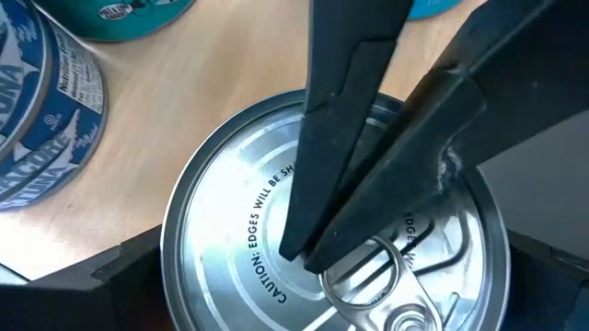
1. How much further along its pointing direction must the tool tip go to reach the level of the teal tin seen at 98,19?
1.8 in
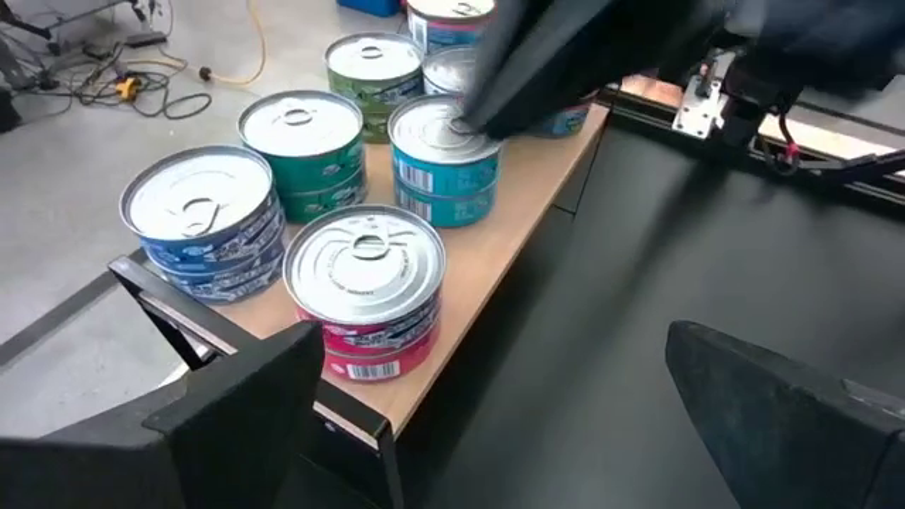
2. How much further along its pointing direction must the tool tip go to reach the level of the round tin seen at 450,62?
13.0 in
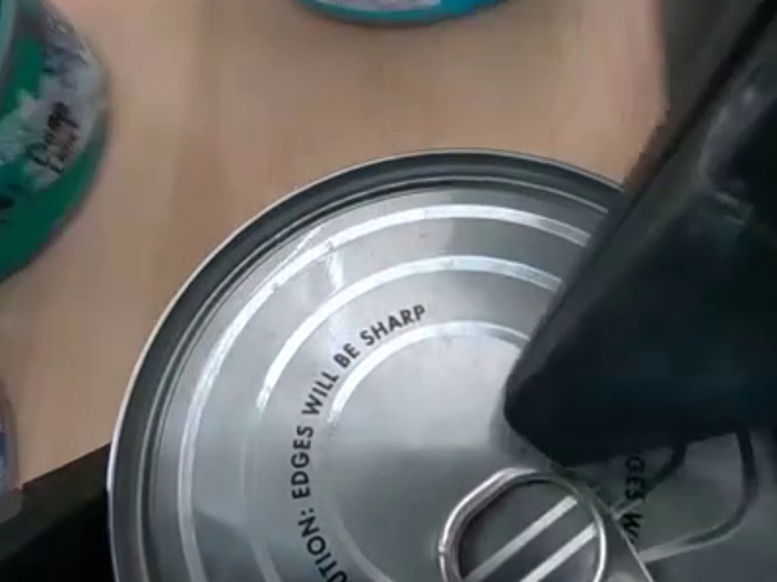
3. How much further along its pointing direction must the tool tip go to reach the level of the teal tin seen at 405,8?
2.5 in
